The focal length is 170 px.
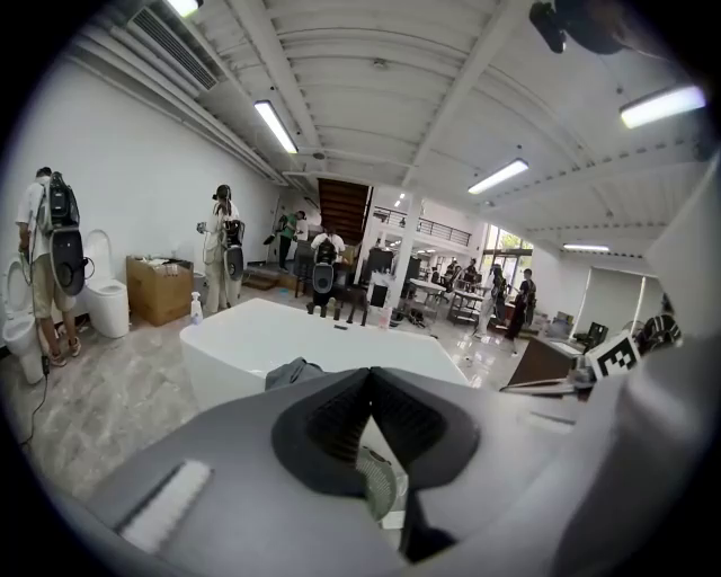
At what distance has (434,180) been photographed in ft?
9.227

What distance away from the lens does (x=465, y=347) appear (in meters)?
2.427

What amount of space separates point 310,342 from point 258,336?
0.879 ft

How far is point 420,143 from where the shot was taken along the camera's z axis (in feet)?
6.080

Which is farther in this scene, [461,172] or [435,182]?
[435,182]

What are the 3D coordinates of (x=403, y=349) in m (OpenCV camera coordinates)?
(0.242, 0.386, 0.987)

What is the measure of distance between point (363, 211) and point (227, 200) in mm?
3126

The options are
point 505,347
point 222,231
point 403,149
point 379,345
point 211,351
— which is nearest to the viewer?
point 211,351

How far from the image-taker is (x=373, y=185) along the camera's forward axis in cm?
322.1

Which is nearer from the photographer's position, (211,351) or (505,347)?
(211,351)

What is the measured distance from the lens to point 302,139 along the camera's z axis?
2.136m

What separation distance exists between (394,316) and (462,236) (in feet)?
14.081

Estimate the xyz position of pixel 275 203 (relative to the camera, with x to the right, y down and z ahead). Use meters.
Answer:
(-2.347, -2.212, 3.926)

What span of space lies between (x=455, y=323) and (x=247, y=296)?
13.923ft

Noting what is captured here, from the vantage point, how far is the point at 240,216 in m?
2.837

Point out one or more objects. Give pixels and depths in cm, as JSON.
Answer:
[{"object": "cloth", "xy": [294, 371], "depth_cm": 52.0}]

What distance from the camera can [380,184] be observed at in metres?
3.128

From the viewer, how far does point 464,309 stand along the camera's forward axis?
3.782m
